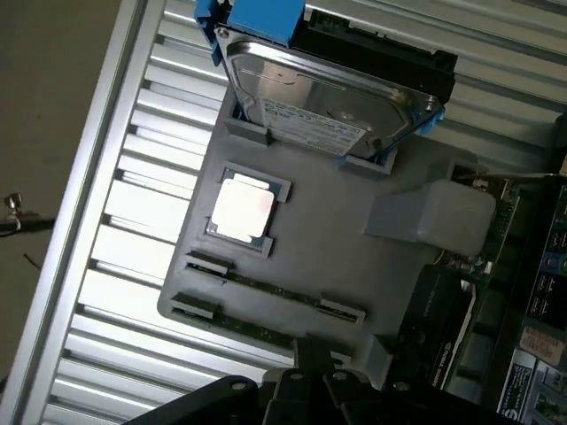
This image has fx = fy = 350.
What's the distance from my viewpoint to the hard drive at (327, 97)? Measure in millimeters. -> 163 mm
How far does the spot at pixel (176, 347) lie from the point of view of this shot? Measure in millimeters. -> 294 mm
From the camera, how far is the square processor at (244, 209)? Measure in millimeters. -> 273 mm
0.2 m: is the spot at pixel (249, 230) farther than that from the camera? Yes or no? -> yes
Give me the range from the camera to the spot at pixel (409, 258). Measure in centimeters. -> 29 cm
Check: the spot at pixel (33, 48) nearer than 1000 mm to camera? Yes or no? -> no
